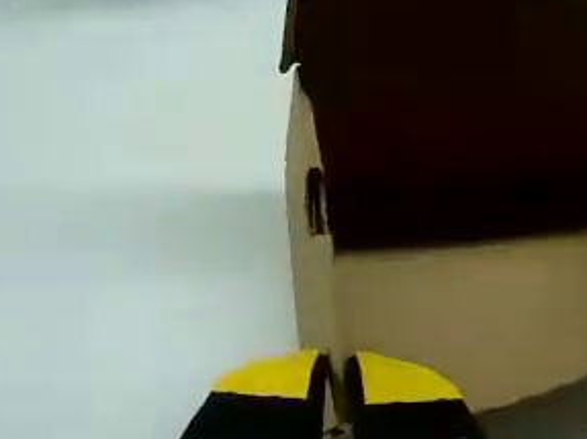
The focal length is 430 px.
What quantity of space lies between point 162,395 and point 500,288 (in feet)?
0.613

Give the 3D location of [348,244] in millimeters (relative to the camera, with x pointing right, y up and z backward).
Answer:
(30, -14, -231)

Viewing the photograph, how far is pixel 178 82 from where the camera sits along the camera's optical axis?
0.313m

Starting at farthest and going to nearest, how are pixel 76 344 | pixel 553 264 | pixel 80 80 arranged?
pixel 80 80 → pixel 553 264 → pixel 76 344

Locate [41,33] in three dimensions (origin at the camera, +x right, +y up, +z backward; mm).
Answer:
(-255, 170, -345)

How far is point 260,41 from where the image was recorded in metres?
0.352

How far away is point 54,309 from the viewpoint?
0.677ft

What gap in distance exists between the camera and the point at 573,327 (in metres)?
0.205

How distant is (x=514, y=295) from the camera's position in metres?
0.220

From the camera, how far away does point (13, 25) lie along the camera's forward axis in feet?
1.160

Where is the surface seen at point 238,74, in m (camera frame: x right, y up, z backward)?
(-0.045, 0.112, -0.323)

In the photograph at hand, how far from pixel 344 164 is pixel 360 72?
53 mm

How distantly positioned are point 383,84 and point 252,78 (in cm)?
15.3

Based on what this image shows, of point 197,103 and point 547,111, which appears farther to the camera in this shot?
point 197,103

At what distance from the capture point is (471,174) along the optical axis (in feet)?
0.767

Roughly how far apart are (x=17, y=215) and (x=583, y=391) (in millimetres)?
355

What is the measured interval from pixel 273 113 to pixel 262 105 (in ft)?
0.039

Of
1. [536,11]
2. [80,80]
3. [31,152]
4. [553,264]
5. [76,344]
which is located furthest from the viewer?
[80,80]

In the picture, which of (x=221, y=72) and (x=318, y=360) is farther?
(x=221, y=72)

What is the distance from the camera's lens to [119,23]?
0.358 meters

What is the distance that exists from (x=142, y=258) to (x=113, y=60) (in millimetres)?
194

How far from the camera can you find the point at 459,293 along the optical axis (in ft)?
0.726
